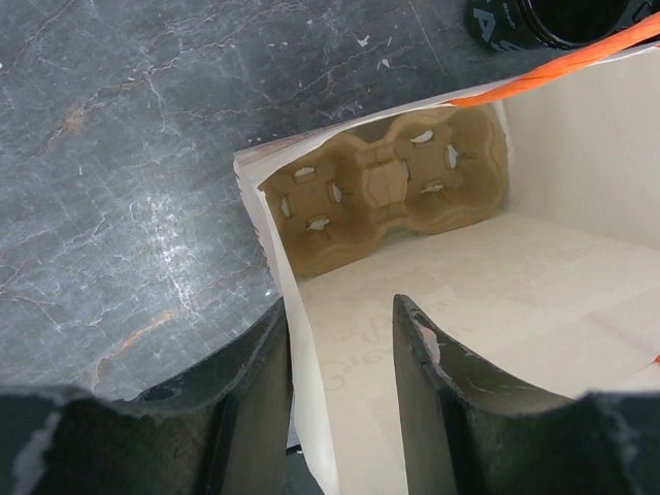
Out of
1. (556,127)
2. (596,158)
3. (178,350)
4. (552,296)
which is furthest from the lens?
(178,350)

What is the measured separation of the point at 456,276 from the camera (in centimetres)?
28.5

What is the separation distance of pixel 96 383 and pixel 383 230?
27.4 centimetres

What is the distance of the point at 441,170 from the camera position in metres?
0.38

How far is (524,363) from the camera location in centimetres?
19.1

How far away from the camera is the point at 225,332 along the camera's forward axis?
0.40 m

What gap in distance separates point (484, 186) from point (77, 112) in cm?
32.2

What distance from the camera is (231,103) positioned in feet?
1.17

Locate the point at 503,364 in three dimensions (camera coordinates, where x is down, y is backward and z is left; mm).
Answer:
(52, -193, -77)

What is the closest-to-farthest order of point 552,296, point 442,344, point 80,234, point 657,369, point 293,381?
point 442,344 → point 293,381 → point 657,369 → point 552,296 → point 80,234

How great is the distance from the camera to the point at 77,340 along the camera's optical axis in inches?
14.66

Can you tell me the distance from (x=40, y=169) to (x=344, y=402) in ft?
0.96

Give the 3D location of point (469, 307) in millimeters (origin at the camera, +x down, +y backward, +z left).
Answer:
(33, -244, -78)

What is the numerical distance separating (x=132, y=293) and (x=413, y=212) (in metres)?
0.24

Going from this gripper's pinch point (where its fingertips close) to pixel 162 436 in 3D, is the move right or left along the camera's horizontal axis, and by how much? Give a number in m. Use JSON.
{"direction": "left", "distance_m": 0.021}

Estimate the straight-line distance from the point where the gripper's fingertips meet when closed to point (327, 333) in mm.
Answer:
113

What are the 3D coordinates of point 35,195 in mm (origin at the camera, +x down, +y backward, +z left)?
(-39, -342, 221)

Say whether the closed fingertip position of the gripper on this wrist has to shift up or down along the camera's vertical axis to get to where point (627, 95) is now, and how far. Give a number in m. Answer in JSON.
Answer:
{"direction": "up", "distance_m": 0.103}

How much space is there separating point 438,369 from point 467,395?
15mm

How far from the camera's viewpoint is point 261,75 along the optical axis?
1.170 ft

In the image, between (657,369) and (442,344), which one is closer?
(442,344)

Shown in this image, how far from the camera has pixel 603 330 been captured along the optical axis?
0.20 m

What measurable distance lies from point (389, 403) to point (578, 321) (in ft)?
0.33

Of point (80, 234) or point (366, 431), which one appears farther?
point (80, 234)

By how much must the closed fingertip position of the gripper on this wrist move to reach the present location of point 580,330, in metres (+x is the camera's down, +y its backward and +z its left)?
(0.020, -0.052, -0.112)

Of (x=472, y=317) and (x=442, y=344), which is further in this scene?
(x=472, y=317)

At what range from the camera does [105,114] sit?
0.34 metres
